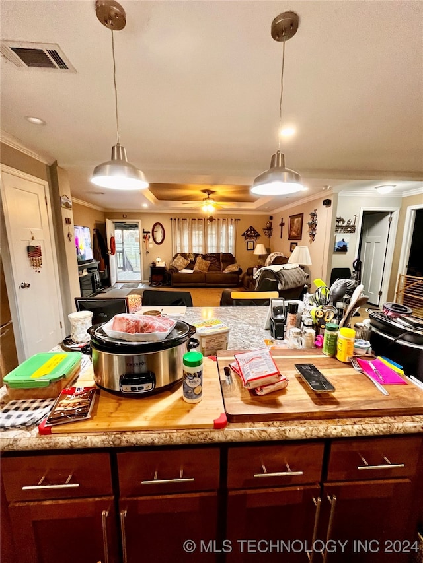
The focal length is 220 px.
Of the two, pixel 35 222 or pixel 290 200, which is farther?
pixel 290 200

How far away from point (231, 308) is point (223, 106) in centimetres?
168

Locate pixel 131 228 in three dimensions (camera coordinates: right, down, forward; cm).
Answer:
(-309, -206, 855)

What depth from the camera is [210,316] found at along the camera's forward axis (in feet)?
5.81

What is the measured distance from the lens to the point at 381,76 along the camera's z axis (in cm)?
143

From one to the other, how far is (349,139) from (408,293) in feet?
12.5

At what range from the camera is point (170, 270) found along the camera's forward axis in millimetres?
7238

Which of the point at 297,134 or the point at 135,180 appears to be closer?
the point at 135,180

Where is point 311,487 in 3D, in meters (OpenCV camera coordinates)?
(0.35, 0.72, 0.78)

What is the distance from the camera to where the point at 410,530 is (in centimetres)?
86

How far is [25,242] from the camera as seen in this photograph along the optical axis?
103 inches

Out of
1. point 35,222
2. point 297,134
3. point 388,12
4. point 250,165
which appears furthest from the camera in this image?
point 250,165

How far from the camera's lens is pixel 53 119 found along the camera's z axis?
2010 mm

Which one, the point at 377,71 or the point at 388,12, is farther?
the point at 377,71

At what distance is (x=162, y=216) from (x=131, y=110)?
5940mm

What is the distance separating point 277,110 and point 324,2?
855mm

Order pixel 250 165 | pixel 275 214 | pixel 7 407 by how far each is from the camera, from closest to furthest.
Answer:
pixel 7 407 < pixel 250 165 < pixel 275 214

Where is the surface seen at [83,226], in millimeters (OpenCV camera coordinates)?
(-3463, -1503, 6016)

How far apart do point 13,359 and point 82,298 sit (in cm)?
158

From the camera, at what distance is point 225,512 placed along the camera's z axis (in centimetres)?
79

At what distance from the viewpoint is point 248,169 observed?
3.39m

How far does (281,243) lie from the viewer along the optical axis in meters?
6.79

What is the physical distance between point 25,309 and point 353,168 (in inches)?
191
